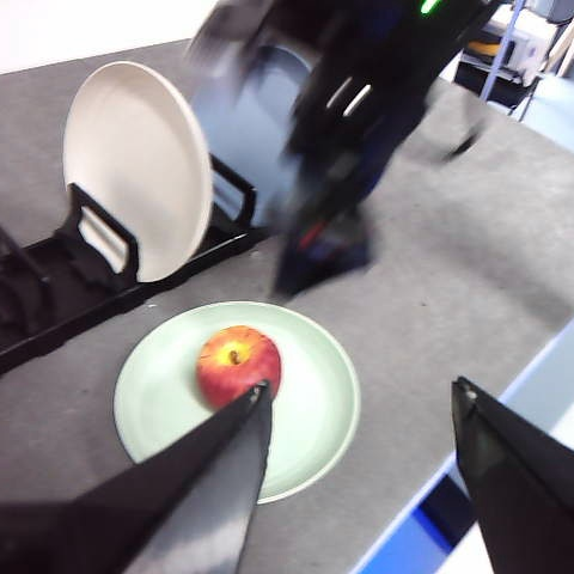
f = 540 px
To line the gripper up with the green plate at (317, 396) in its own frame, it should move 41 mm left and 195 mm down.
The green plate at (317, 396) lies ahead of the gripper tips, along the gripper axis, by 316 mm.
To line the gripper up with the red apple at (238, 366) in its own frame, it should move 101 mm left and 143 mm down.
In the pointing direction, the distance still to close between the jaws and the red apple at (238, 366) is 276 mm.
